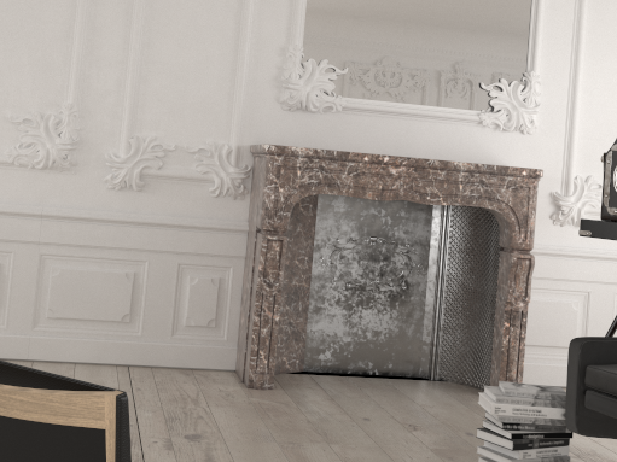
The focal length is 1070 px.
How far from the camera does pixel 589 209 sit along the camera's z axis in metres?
6.27

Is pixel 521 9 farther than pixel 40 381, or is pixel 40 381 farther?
pixel 521 9

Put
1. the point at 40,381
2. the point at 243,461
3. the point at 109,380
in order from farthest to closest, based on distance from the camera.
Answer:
the point at 109,380
the point at 243,461
the point at 40,381

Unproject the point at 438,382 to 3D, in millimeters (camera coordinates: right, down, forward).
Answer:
(735, 849, 6136)

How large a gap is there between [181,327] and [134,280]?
36cm

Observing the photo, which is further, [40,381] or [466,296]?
[466,296]

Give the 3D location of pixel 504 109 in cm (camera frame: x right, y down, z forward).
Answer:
(113, -70, 613)

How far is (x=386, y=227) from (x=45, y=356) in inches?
79.3

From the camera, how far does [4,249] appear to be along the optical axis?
5656 millimetres

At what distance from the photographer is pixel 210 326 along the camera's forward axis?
5.89 metres

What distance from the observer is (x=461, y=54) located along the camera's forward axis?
240 inches

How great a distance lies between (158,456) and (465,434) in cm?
150

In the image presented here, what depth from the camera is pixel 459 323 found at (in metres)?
6.16

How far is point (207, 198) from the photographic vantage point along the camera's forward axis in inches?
231

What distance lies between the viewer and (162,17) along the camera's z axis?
5739 mm

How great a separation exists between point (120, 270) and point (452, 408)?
1.89 m

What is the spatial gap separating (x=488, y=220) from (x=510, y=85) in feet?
2.66

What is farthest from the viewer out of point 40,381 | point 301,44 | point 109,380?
point 301,44

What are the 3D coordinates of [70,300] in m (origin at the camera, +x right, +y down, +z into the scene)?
(-1.26, 0.37, 5.73)

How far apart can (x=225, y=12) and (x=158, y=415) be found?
227 centimetres

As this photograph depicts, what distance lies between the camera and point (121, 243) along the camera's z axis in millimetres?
5761

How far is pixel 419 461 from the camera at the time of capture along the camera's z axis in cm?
438
